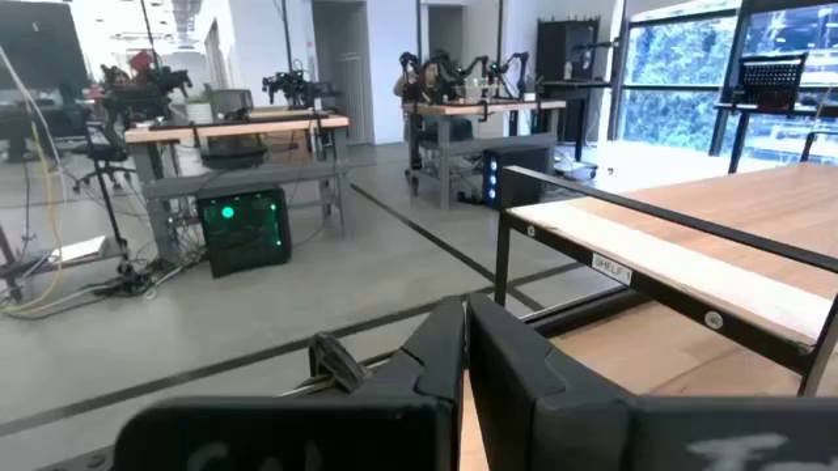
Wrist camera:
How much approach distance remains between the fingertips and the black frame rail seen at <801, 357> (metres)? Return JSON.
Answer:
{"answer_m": 0.038}
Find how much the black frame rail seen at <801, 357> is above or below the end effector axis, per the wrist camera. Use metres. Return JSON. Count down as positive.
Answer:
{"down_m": 0.041}
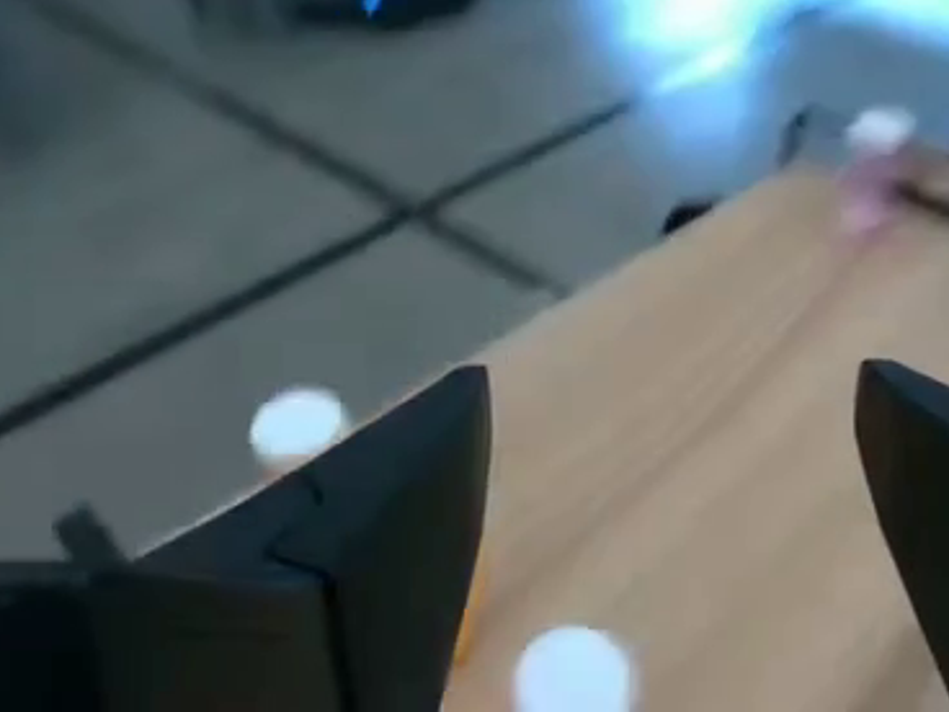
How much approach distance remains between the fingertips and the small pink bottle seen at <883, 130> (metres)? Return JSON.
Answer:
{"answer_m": 0.317}
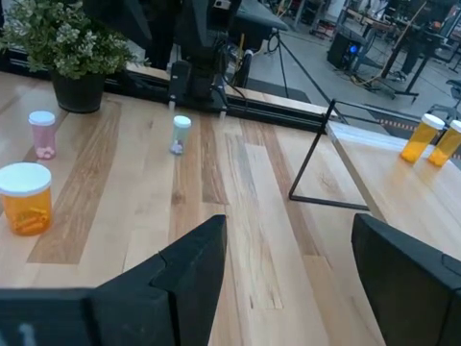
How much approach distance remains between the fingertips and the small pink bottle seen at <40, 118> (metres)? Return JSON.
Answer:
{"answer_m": 0.288}
